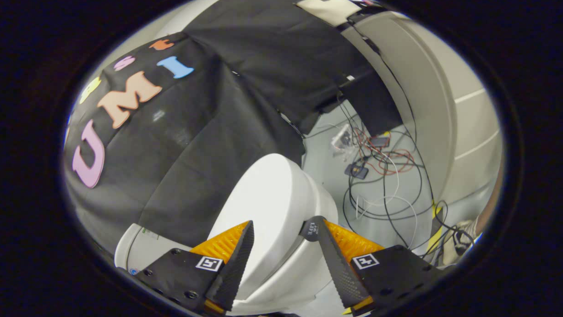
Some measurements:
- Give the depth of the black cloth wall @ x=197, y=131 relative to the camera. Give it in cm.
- Roughly 68.0 cm
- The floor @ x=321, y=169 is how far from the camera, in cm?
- Roughly 81.7 cm
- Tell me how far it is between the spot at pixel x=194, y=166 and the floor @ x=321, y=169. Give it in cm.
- Roughly 66.1 cm
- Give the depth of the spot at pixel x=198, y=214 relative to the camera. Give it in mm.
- Roughly 563 mm
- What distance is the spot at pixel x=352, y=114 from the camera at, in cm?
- Roughly 87.1 cm
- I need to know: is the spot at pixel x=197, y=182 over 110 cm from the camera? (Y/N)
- N
